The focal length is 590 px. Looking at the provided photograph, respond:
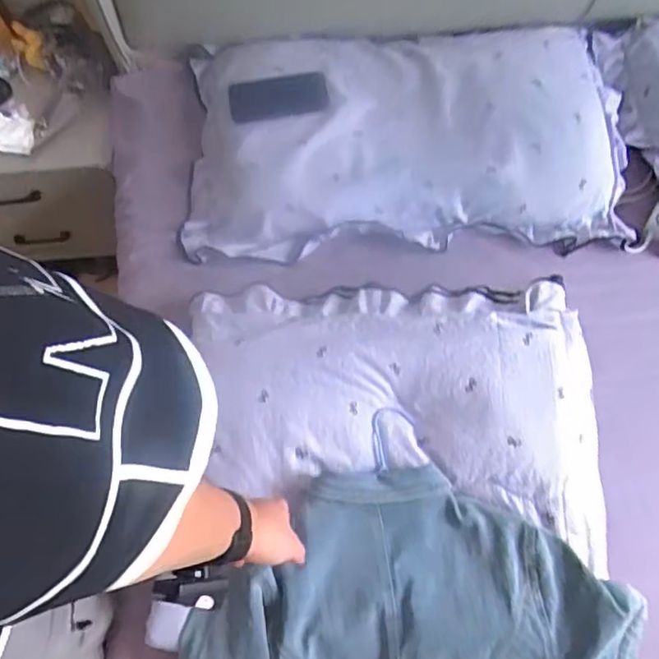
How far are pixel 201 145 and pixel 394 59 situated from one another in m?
0.367

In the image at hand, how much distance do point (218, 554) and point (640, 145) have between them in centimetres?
99.1

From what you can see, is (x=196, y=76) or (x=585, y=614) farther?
(x=196, y=76)

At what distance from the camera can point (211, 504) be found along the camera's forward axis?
1.565ft

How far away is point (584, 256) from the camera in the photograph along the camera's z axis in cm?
97.7

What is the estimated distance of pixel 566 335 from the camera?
82.8 cm

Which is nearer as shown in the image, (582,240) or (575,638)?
(575,638)

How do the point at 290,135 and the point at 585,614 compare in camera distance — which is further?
the point at 290,135

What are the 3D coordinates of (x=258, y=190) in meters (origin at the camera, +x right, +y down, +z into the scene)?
(-0.116, -0.228, 0.960)

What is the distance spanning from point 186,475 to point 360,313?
1.618 ft

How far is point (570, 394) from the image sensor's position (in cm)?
78.1

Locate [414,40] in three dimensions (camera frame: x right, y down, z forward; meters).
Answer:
(0.149, -0.505, 1.025)

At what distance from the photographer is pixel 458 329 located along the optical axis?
2.605 ft

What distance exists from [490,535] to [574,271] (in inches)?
19.09

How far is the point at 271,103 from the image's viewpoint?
1.066m

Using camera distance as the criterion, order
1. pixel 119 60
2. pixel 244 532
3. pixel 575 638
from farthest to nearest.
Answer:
pixel 119 60
pixel 575 638
pixel 244 532

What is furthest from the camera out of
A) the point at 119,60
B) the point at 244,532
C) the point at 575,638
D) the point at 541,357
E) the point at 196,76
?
the point at 119,60

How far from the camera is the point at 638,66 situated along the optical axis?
42.06 inches

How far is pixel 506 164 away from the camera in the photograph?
94.9cm

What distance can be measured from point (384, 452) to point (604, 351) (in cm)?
45.1

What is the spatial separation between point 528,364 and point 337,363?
253mm

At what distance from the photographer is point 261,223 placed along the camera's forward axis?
960mm

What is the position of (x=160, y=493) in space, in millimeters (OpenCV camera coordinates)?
(-100, 97, 347)
